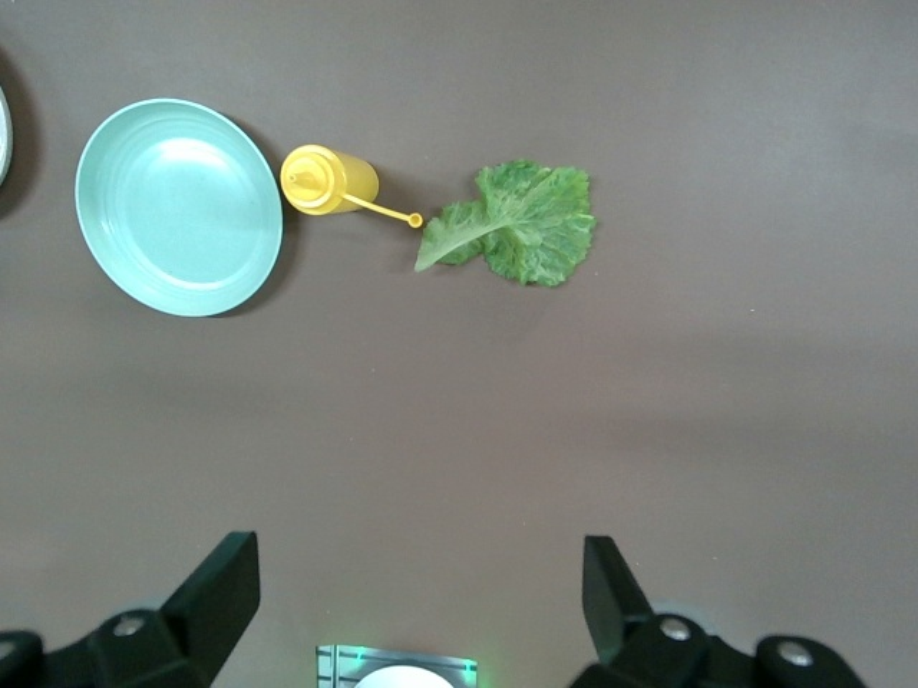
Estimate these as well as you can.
Ignoring sideways offset, the leaf at x=531, y=222 is ahead of the fingertips along the tool axis by 14.3 inches.
To line up with the leaf at x=531, y=222, the gripper must shift right.
The gripper, to aim squarely at the leaf at x=531, y=222, must move in the image up.
